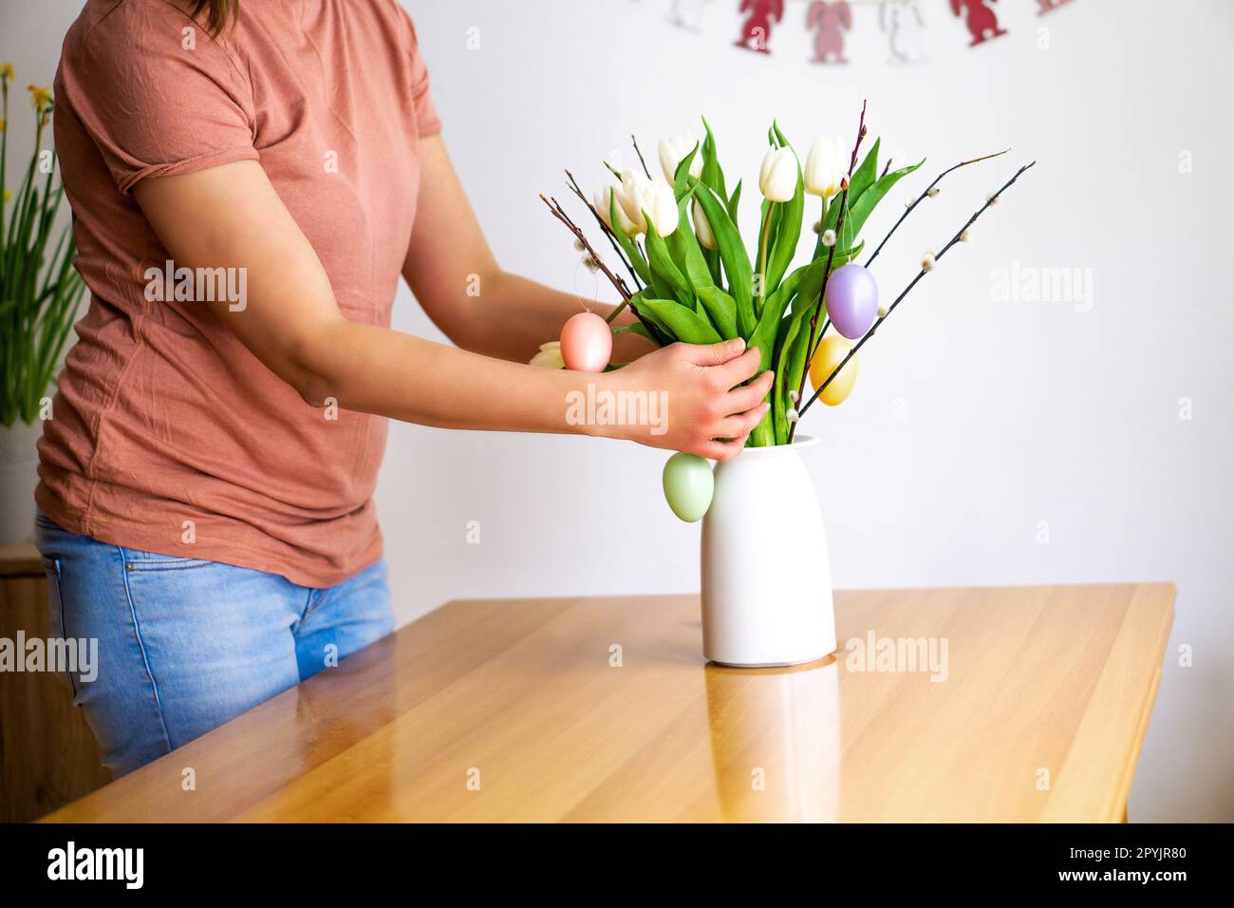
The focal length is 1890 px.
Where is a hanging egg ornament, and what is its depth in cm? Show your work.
Position in the image: (851, 300)
Endpoints: (850, 263), (854, 339)
Size in pixels = √((854 - 850)² + (339 - 263)²) = 76 px
Real size ≈ 7.1 cm
Depth = focal length · real size / size in pixels = 1890 · 7.1 / 76 = 176.6 cm
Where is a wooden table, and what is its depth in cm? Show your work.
Position in the image: (690, 723)
Endpoints: (50, 818), (1156, 680)
Size in pixels = √((1156 - 50)² + (818 - 680)²) = 1115 px
Real size ≈ 101.3 cm
Depth = focal length · real size / size in pixels = 1890 · 101.3 / 1115 = 171.7 cm
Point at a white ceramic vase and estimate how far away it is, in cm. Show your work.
Position in the image: (766, 563)
Endpoints: (764, 447), (766, 665)
Size in pixels = √((766 - 764)² + (665 - 447)²) = 218 px
Real size ≈ 21.3 cm
Depth = focal length · real size / size in pixels = 1890 · 21.3 / 218 = 184.7 cm
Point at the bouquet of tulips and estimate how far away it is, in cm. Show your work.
Position in the image: (759, 272)
Endpoints: (544, 201), (922, 275)
Size in pixels = √((922 - 544)² + (275 - 201)²) = 385 px
Real size ≈ 37.2 cm
Depth = focal length · real size / size in pixels = 1890 · 37.2 / 385 = 182.6 cm
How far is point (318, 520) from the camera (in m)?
2.009
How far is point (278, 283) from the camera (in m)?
1.750
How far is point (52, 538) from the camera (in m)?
1.927
